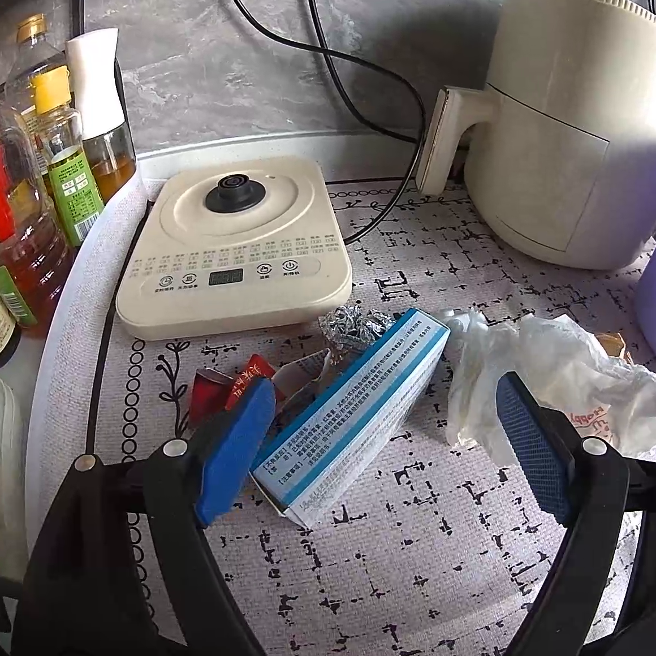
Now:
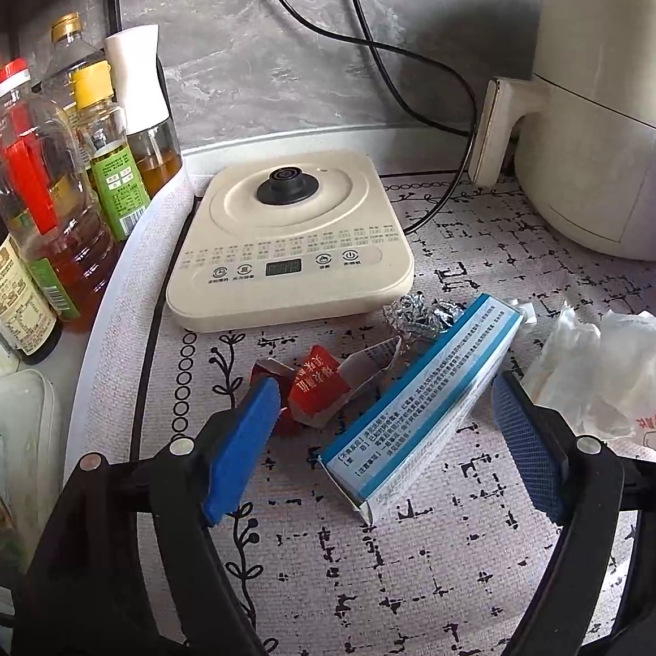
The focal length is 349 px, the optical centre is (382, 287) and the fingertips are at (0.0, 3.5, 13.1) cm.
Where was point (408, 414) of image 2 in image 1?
[328, 426]
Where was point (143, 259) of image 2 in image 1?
[96, 266]
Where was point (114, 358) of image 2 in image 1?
[68, 365]
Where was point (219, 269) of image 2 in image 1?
[165, 278]
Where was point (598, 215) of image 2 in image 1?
[544, 224]
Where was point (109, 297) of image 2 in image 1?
[64, 304]
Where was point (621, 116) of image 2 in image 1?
[571, 127]
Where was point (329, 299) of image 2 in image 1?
[268, 309]
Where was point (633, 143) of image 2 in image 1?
[582, 154]
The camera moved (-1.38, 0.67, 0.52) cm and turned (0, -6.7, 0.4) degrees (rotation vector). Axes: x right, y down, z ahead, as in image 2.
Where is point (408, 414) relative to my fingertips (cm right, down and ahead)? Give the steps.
In image 1: (328, 426)
Lens distortion: too large to triangulate
Estimated depth ~ 11.4 cm
Right of the camera ~ 0.9 cm
Down from the camera ~ 4.4 cm
Offset = (right, down, depth) - fingertips = (0.9, 4.4, 11.4) - (0.0, 3.5, 13.1) = (0.9, 0.9, -1.7) cm
Between the fingers? yes
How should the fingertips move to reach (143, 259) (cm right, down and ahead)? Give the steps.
In image 1: (96, 266)
Lens distortion: too large to triangulate
Estimated depth ~ 23.7 cm
Right of the camera ~ -19.7 cm
Down from the camera ~ -2.3 cm
Offset = (right, down, depth) - fingertips = (-19.7, -2.3, 23.7) - (0.0, 3.5, 13.1) = (-19.7, -5.8, 10.6) cm
Between the fingers? no
